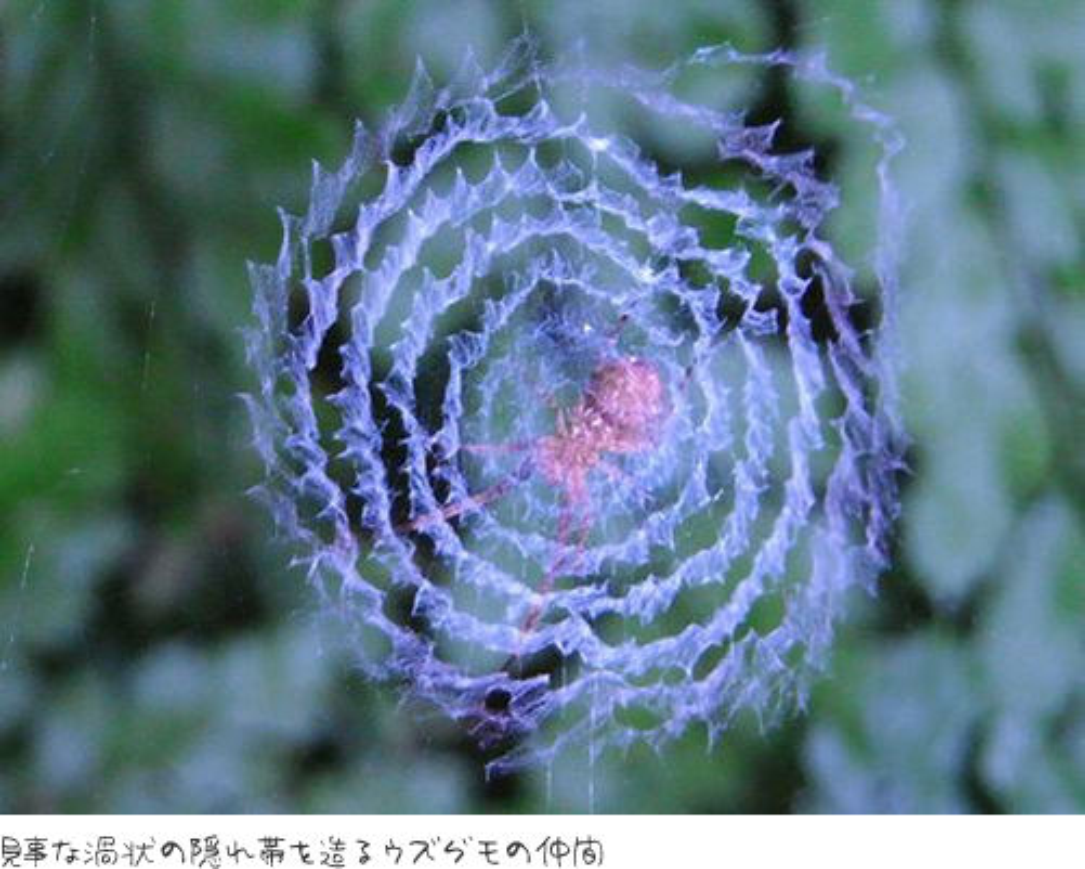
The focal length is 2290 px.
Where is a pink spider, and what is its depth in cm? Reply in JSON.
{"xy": [581, 451], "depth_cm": 16.2}
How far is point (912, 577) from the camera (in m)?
0.16
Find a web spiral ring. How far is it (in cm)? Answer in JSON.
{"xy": [514, 352], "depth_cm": 15.5}
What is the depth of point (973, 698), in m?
0.16
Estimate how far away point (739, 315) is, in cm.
15.5
